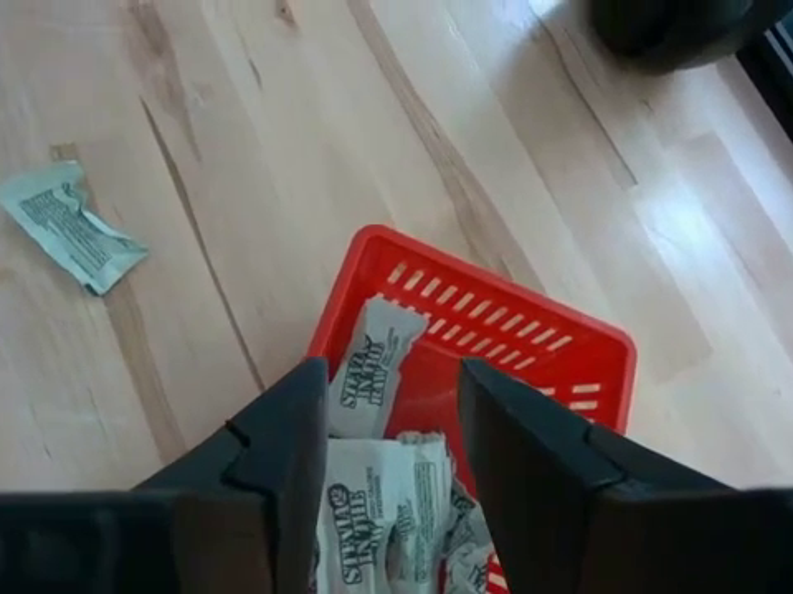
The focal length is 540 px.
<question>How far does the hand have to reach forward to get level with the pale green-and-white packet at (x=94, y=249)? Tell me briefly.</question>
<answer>10.9 cm more.</answer>
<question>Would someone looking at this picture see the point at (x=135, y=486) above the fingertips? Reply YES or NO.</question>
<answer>NO.</answer>
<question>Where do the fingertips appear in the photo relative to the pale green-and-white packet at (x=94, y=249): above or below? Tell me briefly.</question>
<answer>In the photo, the fingertips are below the pale green-and-white packet at (x=94, y=249).</answer>
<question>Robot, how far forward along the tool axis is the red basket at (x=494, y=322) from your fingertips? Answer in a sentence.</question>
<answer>The red basket at (x=494, y=322) is 9.6 cm ahead.</answer>
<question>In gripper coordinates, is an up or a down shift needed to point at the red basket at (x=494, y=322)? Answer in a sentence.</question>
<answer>Move the gripper down.</answer>
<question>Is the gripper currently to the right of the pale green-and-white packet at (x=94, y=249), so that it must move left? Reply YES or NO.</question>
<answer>YES.</answer>
